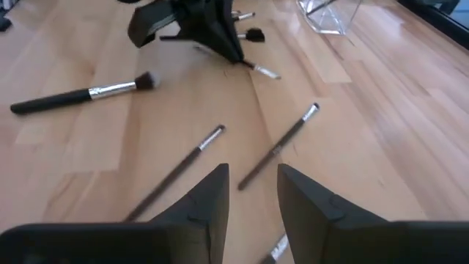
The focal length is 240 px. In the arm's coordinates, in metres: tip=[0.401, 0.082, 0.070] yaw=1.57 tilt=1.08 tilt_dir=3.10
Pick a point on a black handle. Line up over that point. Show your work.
Black handle: pixel (74, 97)
Going straight down, the gripper lands at: (238, 236)
Error right in the image ≈ -0.165 m
Error up in the image ≈ 0.126 m
Image right, in the arm's axes = (cos(yaw), sin(yaw)) = (cos(1.57), sin(1.57)) = (0.001, 1.000)
Image up, in the arm's axes = (-sin(yaw), cos(yaw)) = (-1.000, 0.001)
Move = error right × image right + error up × image up = -0.165 × (0.001, 1.000) + 0.126 × (-1.000, 0.001) = (-0.126, -0.165) m
Target = tip + move = (0.401, 0.082) + (-0.126, -0.165) = (0.275, -0.083) m
Distance to move = √((-0.126)² + (-0.165)²) = 0.208 m
Already lined up (within 0.02 m)? 0.208 ≥ 0.02, so no
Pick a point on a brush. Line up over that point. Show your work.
Brush: pixel (147, 81)
Going straight down, the gripper lands at: (238, 236)
Error right in the image ≈ -0.098 m
Error up in the image ≈ 0.157 m
Image right, in the arm's axes = (cos(yaw), sin(yaw)) = (cos(1.57), sin(1.57)) = (0.001, 1.000)
Image up, in the arm's axes = (-sin(yaw), cos(yaw)) = (-1.000, 0.001)
Move = error right × image right + error up × image up = -0.098 × (0.001, 1.000) + 0.157 × (-1.000, 0.001) = (-0.157, -0.098) m
Target = tip + move = (0.401, 0.082) + (-0.157, -0.098) = (0.244, -0.016) m
Distance to move = √((-0.157)² + (-0.098)²) = 0.185 m
Already lined up (within 0.02 m)? 0.185 ≥ 0.02, so no
